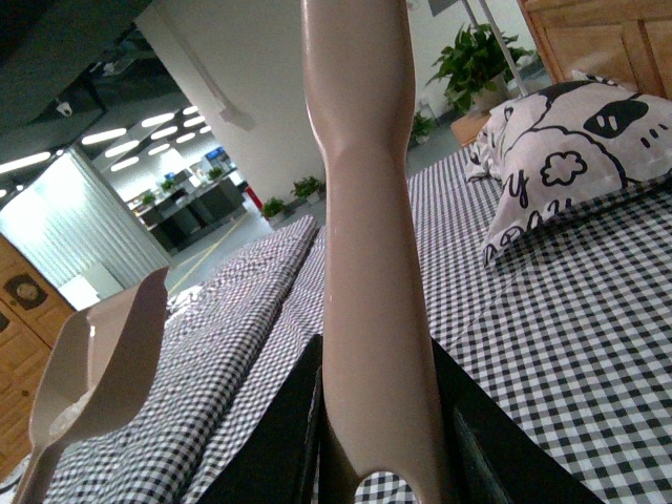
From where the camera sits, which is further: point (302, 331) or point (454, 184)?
point (454, 184)

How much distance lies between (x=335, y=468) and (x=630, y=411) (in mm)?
498

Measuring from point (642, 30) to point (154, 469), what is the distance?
3.808ft

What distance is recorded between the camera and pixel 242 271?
162.4 centimetres

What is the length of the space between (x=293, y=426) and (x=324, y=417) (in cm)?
1.4

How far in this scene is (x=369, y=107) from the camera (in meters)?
0.113

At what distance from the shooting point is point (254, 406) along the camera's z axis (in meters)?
0.881

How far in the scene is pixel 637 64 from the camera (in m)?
0.781

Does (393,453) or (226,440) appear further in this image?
(226,440)

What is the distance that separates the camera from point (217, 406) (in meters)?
0.917

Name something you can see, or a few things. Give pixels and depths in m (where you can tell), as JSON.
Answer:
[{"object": "dustpan", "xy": [95, 369]}, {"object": "pinkish brush handle", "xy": [368, 232], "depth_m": 0.096}]

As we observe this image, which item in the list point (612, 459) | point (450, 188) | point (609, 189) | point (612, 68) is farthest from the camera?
point (450, 188)

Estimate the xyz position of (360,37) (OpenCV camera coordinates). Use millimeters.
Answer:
(7, -63, 119)

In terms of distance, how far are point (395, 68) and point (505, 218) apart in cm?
70.3

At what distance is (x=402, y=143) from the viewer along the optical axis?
4.49 inches

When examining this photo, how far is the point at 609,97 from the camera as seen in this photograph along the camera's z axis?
72.6 cm

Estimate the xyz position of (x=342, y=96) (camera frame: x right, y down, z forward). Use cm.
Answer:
(0.2, -4.5, 11.6)

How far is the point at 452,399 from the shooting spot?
0.247 ft
